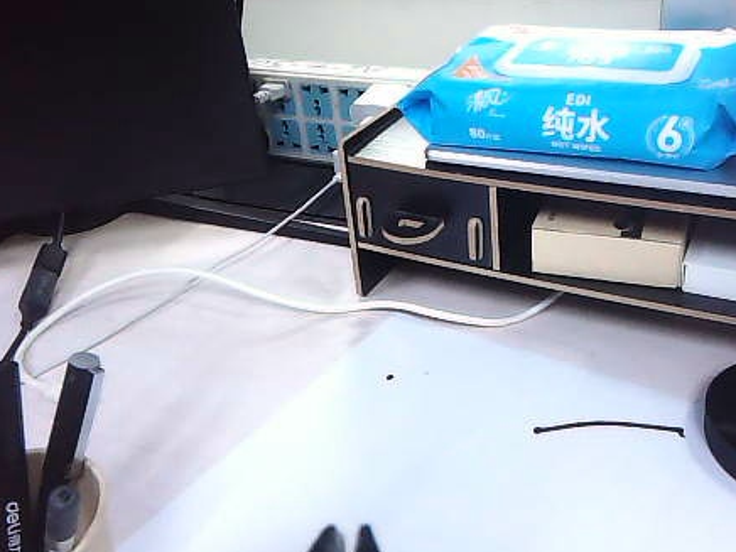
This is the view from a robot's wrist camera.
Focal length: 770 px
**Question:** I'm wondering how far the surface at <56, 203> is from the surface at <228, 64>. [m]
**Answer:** It's about 0.176 meters.

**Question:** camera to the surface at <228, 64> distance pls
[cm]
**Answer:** Close to 57.2 centimeters.

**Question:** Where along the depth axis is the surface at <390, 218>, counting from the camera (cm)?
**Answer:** Its depth is about 50.1 centimeters.

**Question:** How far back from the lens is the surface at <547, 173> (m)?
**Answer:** I'd estimate 0.436 meters.

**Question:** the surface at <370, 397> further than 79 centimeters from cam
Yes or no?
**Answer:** no

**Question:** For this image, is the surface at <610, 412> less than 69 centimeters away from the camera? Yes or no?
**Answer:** yes

